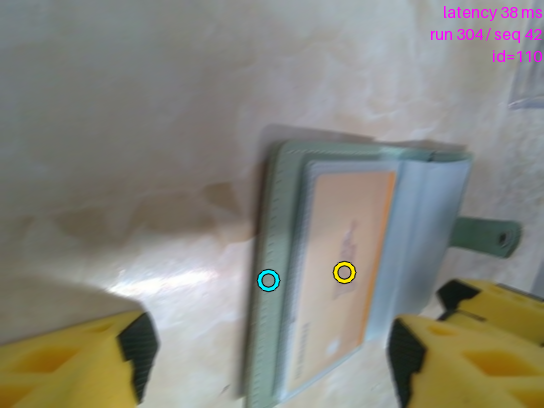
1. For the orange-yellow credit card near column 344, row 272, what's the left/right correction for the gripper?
Right 3.1 centimetres.
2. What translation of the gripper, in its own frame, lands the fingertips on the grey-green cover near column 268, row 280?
Left 0.0 centimetres / up 0.0 centimetres / forward 2.1 centimetres.
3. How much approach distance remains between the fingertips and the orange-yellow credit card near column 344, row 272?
Around 4.1 centimetres.
